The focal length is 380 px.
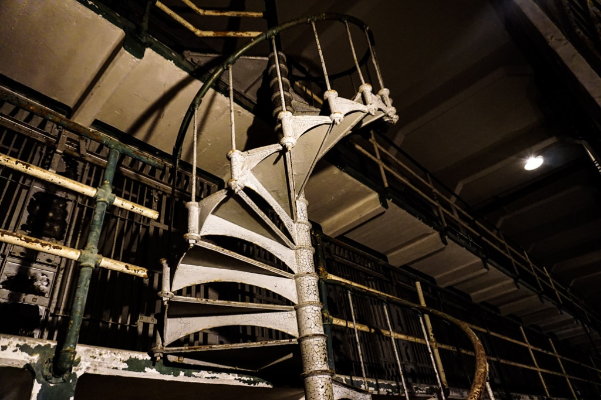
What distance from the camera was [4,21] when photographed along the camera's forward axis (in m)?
2.93

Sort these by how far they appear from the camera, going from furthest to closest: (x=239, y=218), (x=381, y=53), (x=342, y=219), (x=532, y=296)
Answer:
1. (x=532, y=296)
2. (x=381, y=53)
3. (x=342, y=219)
4. (x=239, y=218)

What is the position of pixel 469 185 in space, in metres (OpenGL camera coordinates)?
(4.45, 0.39, -9.86)

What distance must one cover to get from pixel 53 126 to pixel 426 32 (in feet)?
19.5

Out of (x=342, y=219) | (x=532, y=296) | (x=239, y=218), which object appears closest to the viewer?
(x=239, y=218)

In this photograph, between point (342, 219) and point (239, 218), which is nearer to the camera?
point (239, 218)

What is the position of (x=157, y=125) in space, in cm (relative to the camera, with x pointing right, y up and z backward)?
(-154, 81, -404)

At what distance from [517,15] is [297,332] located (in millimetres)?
5002

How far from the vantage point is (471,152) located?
9.05 m

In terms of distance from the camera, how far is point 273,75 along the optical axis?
374 cm

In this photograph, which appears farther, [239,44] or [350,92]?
[350,92]

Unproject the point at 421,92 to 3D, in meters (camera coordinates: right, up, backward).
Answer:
(2.46, 2.19, -7.64)

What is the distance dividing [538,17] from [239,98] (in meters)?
3.21

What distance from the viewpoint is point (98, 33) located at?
310 centimetres

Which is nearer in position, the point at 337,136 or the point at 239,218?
the point at 239,218

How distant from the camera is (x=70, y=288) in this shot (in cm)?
295

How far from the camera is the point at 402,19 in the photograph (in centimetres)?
634

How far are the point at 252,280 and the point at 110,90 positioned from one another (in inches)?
91.7

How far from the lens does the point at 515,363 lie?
5.28 metres

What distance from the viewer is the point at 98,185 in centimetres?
361

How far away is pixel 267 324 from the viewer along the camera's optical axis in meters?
2.52

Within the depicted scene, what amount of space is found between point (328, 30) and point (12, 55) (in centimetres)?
461

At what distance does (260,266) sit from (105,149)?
8.29 feet
